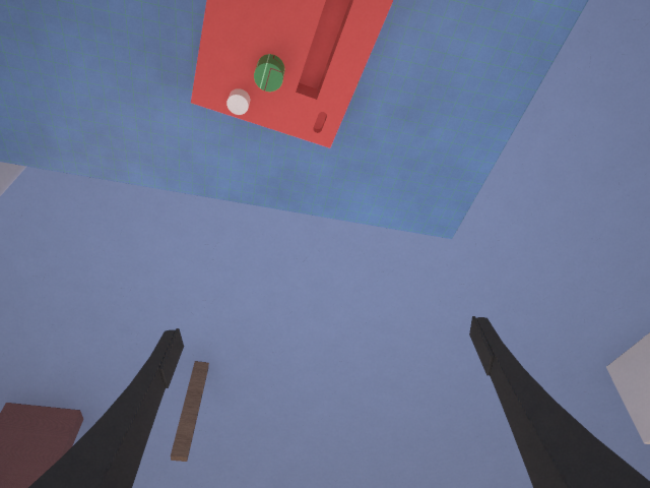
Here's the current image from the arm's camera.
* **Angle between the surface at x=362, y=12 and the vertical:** 90 deg
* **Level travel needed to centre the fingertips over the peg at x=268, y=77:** 4.0 cm
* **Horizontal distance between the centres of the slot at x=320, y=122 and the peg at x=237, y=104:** 6.1 cm
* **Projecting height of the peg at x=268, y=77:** 1.5 cm
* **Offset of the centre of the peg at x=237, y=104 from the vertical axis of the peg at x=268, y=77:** 3.3 cm
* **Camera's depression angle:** 46 deg
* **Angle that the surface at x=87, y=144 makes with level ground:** 0 deg
